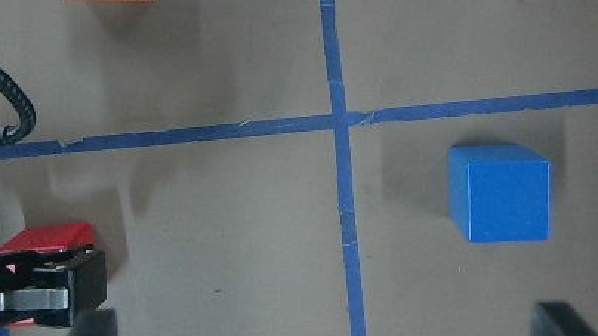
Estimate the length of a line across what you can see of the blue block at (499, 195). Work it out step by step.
True span: about 6.0 cm
Endpoints: (499, 145), (499, 242)
Span in pixels = 242 - 145 = 97 px
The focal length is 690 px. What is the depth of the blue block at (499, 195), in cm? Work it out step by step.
Distance from the camera = focal length * true span / span in pixels = 690 * 6.0 / 97 = 42.7 cm
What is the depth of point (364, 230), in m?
0.46
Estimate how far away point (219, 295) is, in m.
0.47
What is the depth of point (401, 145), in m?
0.46
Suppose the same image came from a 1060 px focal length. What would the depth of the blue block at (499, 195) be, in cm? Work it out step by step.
Distance from the camera = focal length * true span / span in pixels = 1060 * 6.0 / 97 = 65.6 cm
